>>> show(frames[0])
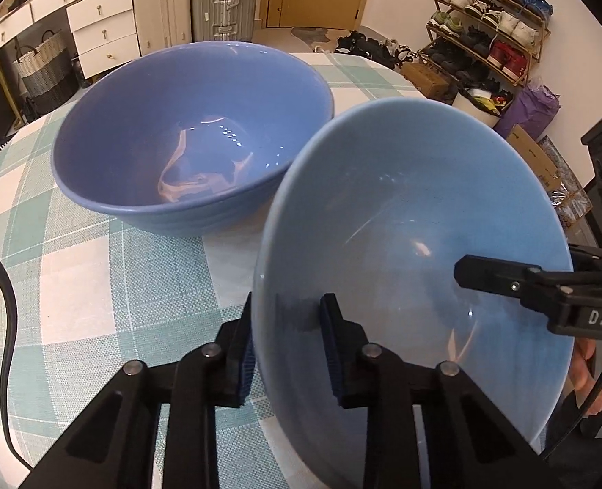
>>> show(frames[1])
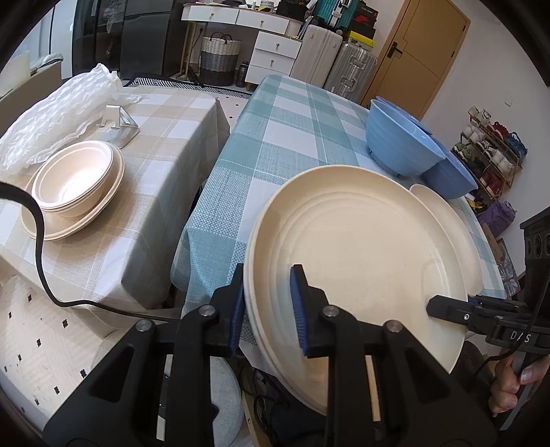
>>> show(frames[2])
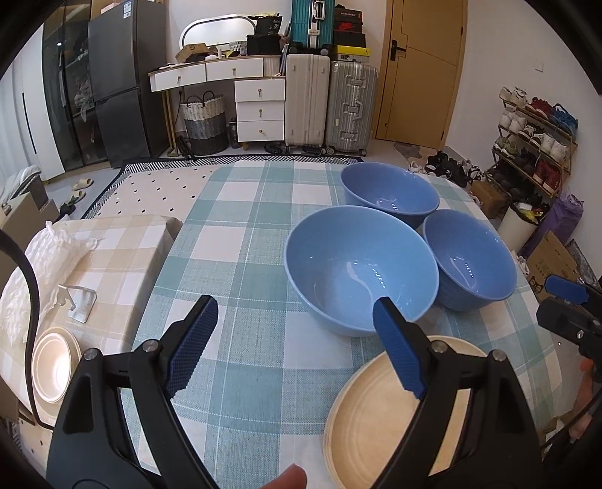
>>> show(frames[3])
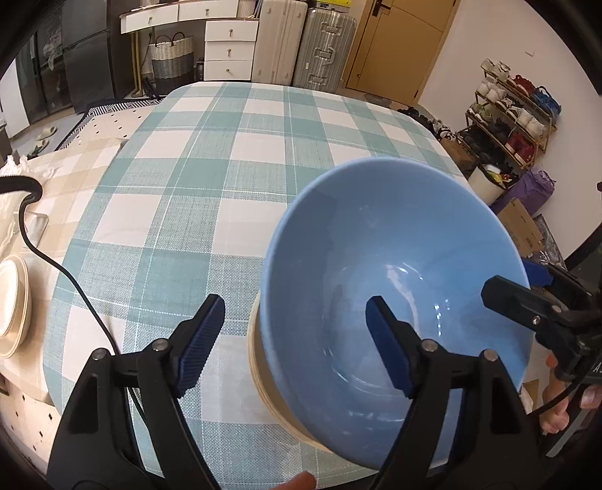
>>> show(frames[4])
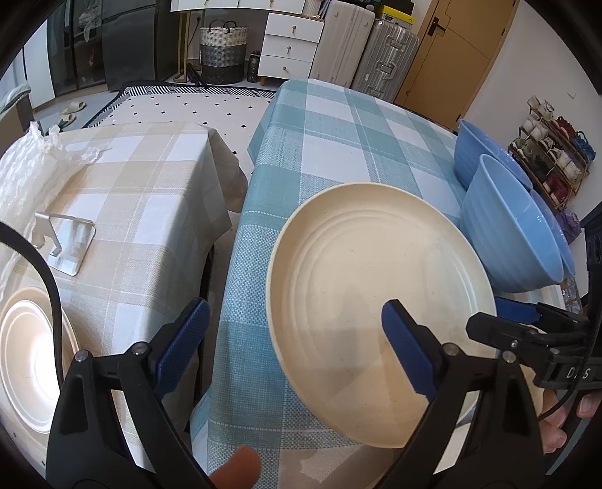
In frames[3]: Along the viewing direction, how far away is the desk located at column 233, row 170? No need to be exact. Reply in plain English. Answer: About 0.35 m.
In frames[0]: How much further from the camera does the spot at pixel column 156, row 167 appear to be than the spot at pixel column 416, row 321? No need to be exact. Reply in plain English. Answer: 0.03 m behind.
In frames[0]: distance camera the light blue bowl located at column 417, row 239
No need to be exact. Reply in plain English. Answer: 0.18 m from the camera.
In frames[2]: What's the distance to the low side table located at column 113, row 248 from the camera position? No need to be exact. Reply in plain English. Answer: I'd say 0.54 m.
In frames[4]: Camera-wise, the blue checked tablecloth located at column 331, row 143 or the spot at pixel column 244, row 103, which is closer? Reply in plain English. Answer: Closer: the blue checked tablecloth located at column 331, row 143
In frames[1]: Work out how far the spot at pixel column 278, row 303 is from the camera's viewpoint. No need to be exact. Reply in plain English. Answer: 0.12 m.
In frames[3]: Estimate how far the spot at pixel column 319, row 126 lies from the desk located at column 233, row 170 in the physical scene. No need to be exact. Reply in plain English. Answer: It comes to 0.25 m.
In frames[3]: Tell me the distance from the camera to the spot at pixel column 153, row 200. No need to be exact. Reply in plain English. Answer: The camera is 0.29 m from the spot at pixel column 153, row 200.
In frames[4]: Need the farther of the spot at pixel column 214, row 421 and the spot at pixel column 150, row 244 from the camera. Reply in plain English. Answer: The more distant is the spot at pixel column 150, row 244.
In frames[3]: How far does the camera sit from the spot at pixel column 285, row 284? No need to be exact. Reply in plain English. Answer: Estimated at 0.12 m.
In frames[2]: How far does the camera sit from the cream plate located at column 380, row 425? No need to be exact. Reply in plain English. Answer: Roughly 0.19 m.
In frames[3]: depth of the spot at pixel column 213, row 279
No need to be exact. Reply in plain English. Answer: Estimated at 0.25 m.
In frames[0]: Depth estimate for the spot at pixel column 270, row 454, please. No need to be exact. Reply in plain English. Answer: That's 0.13 m.
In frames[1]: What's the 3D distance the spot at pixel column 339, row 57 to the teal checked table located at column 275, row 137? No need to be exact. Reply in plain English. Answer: Around 2.07 m.
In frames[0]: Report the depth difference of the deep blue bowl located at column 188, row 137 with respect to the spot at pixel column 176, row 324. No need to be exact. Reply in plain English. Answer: 0.05 m.
